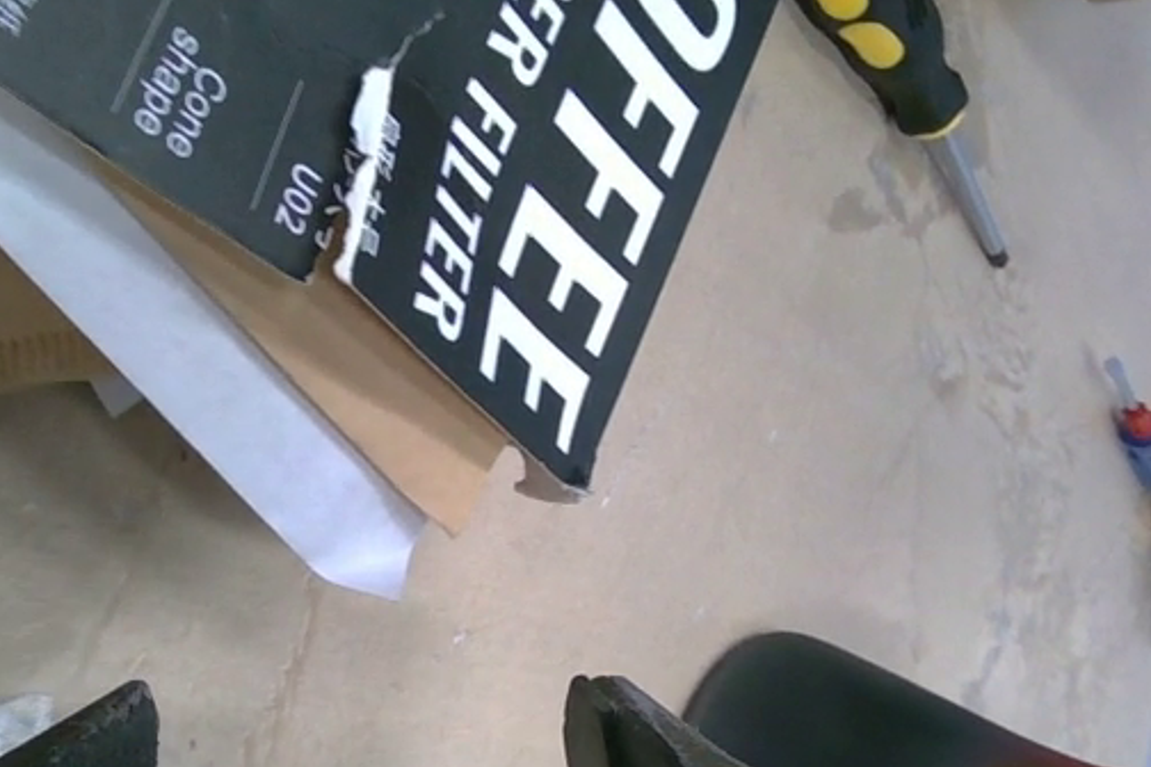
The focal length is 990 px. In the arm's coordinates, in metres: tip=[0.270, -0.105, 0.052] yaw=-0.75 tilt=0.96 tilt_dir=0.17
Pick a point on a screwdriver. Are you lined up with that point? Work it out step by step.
Screwdriver: at (875, 26)
Where the gripper would land if it went straight down: (230, 638)
Offset right in the picture ≈ 0.178 m
Offset up in the picture ≈ 0.142 m
Picture right, in the arm's axes = (cos(yaw), sin(yaw)) = (cos(-0.75), sin(-0.75)) = (0.732, -0.682)
Picture up, in the arm's axes = (-sin(yaw), cos(yaw)) = (0.682, 0.732)
Move = offset right × picture right + offset up × picture up = 0.178 × (0.732, -0.682) + 0.142 × (0.682, 0.732) = (0.227, -0.017) m
Goal = tip + move = (0.270, -0.105) + (0.227, -0.017) = (0.497, -0.122) m
Length of the move = √(0.227² + (-0.017)²) = 0.228 m
Lined up (within 0.02 m)? 0.228 ≥ 0.02, so no
